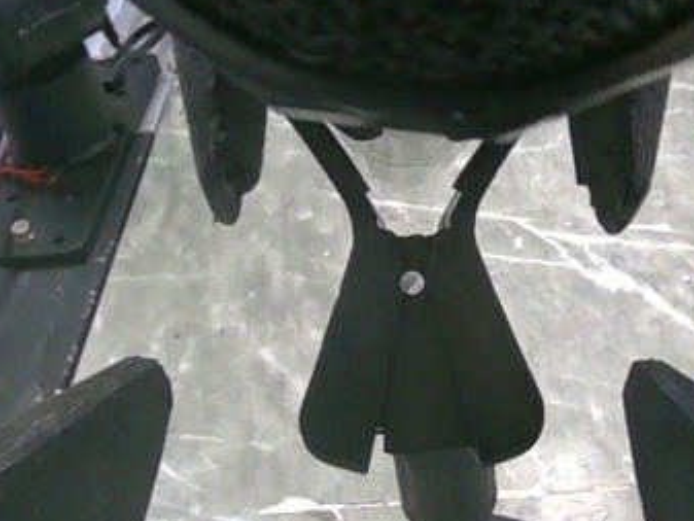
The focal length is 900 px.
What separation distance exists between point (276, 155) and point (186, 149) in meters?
0.061

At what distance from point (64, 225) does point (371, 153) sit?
175mm

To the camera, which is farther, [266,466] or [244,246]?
[244,246]

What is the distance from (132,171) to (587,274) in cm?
28.0

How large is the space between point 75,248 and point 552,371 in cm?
26.4

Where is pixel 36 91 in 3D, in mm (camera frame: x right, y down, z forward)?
(-170, -93, 508)

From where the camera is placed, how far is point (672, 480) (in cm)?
11.8

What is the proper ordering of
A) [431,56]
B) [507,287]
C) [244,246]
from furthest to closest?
[244,246]
[507,287]
[431,56]

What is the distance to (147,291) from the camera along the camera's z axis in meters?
0.473

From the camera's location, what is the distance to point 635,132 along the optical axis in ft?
0.298

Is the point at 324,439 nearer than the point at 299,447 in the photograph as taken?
Yes

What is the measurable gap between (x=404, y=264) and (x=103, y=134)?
43.9 centimetres

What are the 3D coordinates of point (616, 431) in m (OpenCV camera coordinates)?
(0.112, 0.071, 0.362)

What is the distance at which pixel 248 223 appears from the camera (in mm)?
499

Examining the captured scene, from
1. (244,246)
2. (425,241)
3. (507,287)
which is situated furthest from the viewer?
(244,246)

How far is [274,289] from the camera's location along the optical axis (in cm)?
45.8

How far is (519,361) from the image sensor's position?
0.489ft

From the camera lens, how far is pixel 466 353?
5.72 inches

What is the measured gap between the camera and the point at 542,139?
508 millimetres

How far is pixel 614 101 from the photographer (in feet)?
0.299

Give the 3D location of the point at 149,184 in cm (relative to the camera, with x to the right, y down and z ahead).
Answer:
(-11.6, -4.5, 54.2)

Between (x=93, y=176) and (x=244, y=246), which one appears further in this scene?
(x=93, y=176)

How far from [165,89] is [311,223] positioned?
0.184 meters
